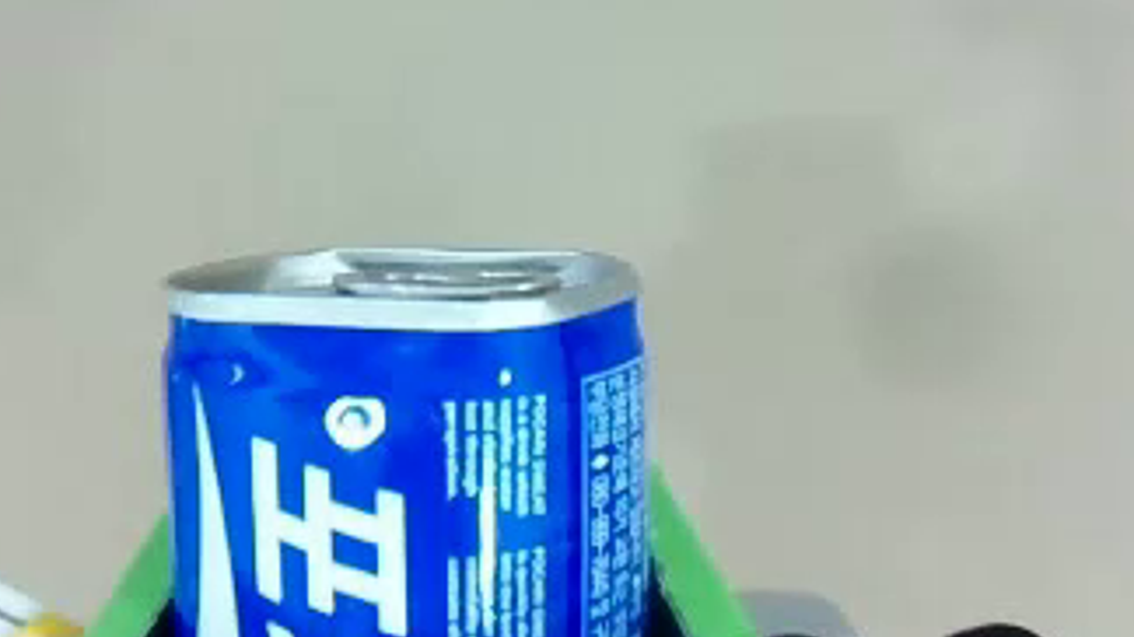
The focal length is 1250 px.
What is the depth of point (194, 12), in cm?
36.3
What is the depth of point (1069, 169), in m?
0.32
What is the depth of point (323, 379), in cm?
10.2
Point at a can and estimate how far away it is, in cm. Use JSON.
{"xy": [404, 428], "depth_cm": 10.1}
